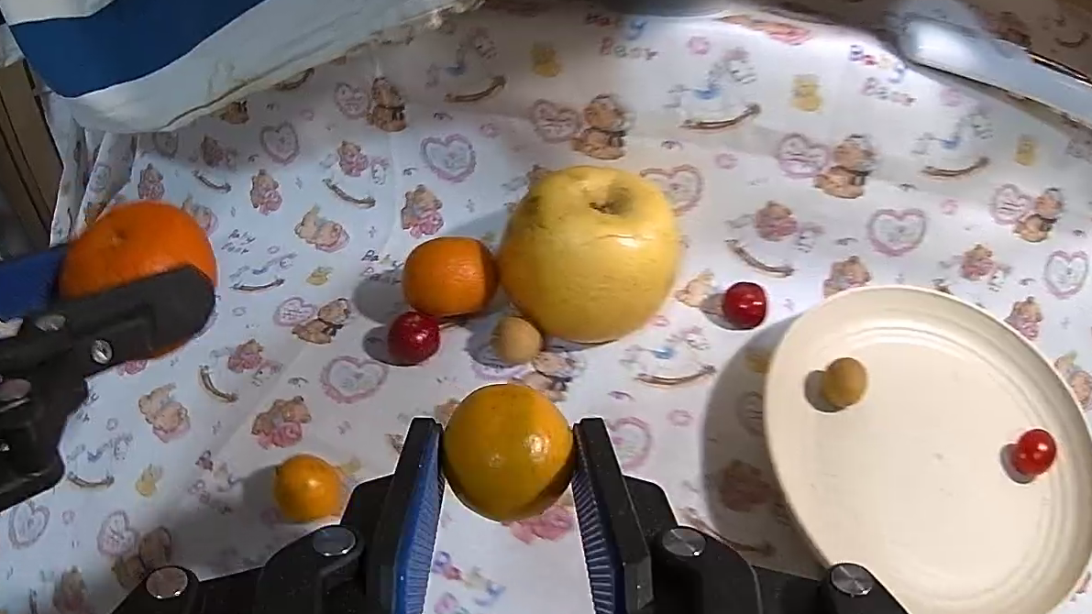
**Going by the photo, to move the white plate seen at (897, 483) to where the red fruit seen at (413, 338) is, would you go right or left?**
Left

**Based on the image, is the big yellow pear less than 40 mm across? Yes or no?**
No

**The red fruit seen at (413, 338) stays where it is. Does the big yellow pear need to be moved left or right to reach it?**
Left

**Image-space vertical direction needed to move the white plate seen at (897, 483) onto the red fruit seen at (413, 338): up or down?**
Up

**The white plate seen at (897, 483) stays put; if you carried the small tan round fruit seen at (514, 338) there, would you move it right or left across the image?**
Right

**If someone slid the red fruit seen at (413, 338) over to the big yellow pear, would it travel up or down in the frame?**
Up

